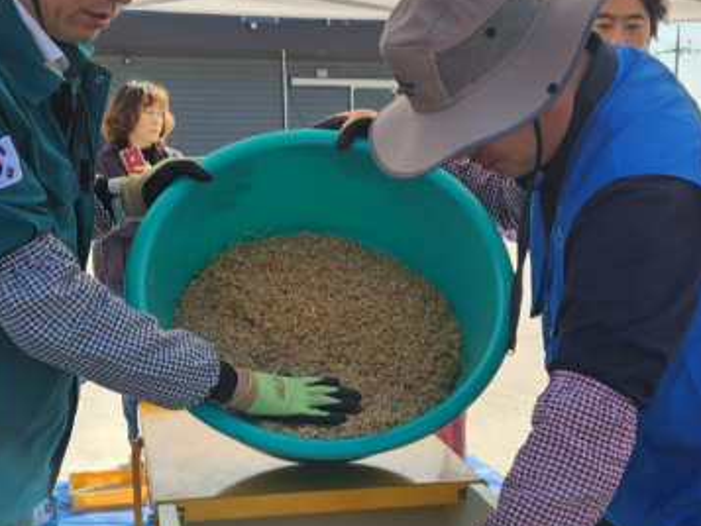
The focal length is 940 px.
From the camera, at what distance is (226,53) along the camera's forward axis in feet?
38.8

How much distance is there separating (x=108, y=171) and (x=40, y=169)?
2411 mm

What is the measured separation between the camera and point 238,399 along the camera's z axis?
4.39ft

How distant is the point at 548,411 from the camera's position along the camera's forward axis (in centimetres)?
97

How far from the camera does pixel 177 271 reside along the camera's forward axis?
1744 mm

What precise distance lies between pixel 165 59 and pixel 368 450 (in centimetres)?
1093

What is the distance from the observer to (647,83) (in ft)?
3.82

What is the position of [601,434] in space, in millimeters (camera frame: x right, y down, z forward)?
(257, 175, 956)

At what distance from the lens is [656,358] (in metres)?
0.96

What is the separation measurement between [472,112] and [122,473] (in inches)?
116

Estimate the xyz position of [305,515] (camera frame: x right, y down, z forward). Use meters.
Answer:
(-0.07, 0.42, 1.60)

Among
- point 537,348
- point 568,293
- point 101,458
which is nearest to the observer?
point 568,293

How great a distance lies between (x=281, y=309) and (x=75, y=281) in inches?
24.9

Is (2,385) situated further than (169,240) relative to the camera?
No

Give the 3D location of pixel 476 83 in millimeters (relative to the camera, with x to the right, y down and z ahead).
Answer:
(150, -214, 1103)

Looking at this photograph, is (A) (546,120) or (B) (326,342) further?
(B) (326,342)

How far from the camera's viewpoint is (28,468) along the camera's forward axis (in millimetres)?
1267

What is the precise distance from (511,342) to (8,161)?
769mm

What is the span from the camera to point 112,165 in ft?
11.6

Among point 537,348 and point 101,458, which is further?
point 537,348

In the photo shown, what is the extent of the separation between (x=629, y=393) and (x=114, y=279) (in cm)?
264

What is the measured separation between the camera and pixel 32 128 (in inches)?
45.8

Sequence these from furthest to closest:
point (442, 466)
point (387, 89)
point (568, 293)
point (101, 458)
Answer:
point (387, 89) > point (101, 458) > point (442, 466) > point (568, 293)
